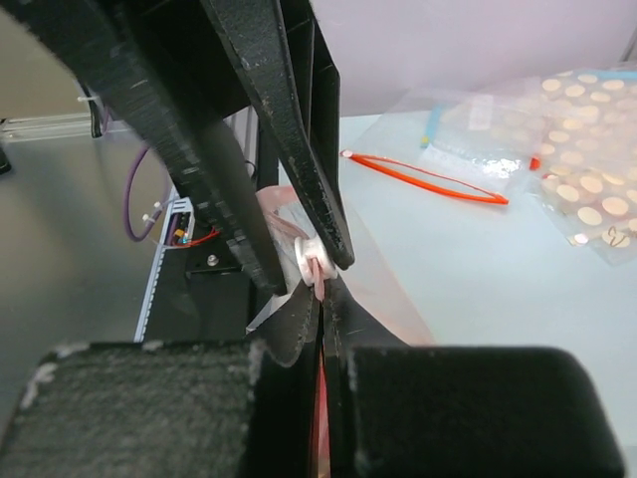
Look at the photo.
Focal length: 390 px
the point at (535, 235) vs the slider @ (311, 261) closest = The slider @ (311, 261).
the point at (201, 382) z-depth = 3.4 cm.
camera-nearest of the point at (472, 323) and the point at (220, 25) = The point at (220, 25).
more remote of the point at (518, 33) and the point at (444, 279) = The point at (518, 33).
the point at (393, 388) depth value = 3.3 cm.
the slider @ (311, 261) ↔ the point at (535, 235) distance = 46.5 cm.
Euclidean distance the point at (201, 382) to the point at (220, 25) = 8.7 cm.
